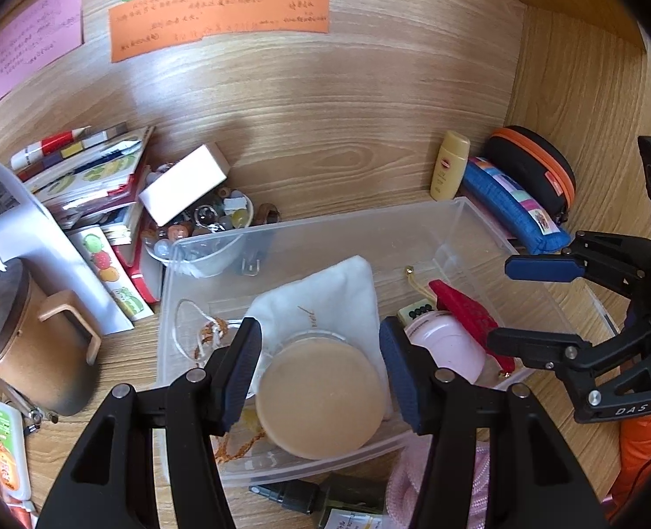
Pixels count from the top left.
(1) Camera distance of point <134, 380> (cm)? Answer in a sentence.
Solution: I'd say 16.9 cm.
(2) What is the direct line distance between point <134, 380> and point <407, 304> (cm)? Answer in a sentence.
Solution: I get 25.1 cm.
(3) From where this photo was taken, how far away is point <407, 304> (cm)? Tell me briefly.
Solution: Approximately 23.8 cm.
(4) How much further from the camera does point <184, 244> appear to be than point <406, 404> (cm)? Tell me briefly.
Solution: Close to 10.1 cm.
